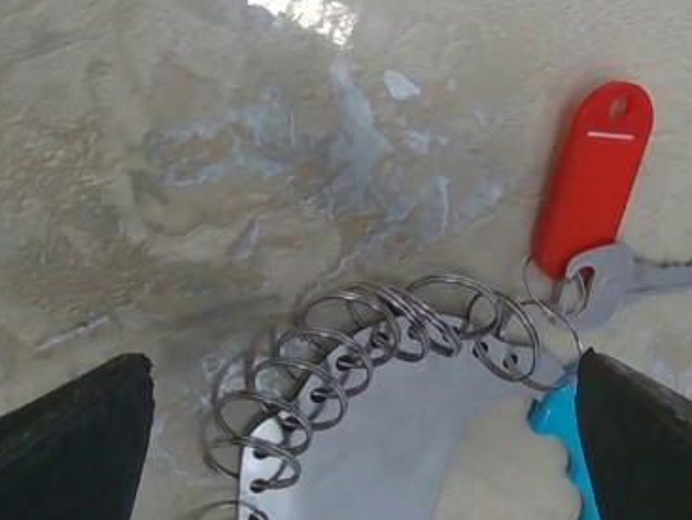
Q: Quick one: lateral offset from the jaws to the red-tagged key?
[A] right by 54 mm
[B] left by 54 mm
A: A
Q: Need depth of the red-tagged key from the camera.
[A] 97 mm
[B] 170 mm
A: B
